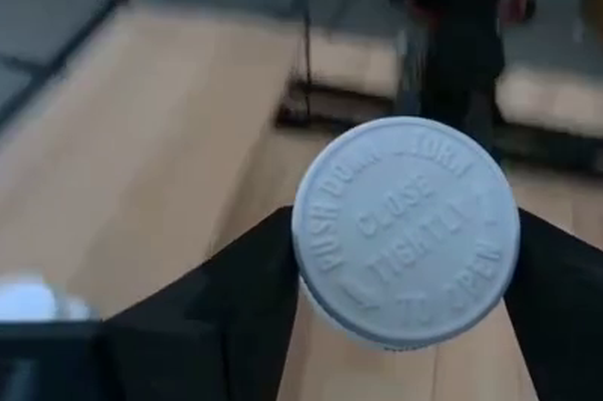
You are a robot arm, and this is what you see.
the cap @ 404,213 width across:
4.4 cm
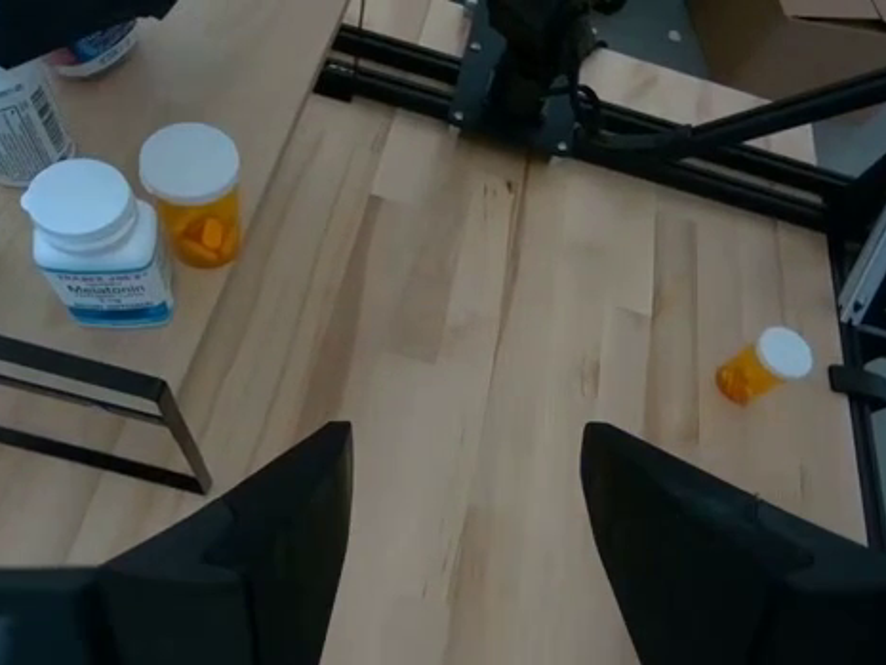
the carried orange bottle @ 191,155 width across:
3.7 cm
